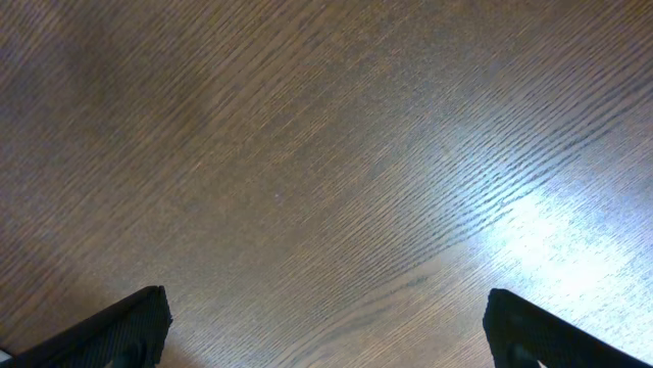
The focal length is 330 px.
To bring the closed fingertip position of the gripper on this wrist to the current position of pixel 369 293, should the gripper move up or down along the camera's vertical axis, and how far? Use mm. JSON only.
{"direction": "down", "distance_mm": 46}

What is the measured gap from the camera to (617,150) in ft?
0.742

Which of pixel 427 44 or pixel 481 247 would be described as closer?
pixel 427 44

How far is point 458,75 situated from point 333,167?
9.7 centimetres

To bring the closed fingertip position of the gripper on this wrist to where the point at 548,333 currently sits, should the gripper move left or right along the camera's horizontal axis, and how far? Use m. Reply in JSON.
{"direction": "right", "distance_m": 0.047}

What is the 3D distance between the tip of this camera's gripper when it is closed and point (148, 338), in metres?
0.046

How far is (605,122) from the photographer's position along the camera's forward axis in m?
0.220

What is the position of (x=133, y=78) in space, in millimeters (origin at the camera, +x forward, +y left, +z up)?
(192, 112, 61)

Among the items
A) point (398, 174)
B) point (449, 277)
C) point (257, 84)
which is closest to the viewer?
point (257, 84)

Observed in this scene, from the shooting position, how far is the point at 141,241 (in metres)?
0.220

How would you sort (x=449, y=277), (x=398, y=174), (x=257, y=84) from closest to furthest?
1. (x=257, y=84)
2. (x=398, y=174)
3. (x=449, y=277)

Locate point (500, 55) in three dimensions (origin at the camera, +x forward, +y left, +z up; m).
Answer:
(0.203, -0.110, 0.079)

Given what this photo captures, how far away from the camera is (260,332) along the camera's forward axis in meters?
0.245

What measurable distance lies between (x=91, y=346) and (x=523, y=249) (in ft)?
0.862

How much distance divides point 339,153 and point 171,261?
0.135m

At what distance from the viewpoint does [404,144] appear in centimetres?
21.4

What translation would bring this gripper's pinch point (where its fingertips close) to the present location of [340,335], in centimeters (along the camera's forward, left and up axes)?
(15.6, -1.3, -8.1)

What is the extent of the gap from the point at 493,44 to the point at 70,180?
0.276 m

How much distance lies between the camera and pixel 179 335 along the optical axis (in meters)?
0.241

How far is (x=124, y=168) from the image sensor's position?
0.676ft

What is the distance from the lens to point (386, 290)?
0.796ft

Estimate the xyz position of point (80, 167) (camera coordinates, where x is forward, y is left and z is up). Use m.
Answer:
(0.204, 0.152, 0.010)

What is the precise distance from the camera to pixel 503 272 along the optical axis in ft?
0.807

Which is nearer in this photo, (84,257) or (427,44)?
(427,44)

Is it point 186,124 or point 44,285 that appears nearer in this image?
point 186,124

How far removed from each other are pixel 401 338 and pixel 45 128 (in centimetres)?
28.1

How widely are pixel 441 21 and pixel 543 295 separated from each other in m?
0.217
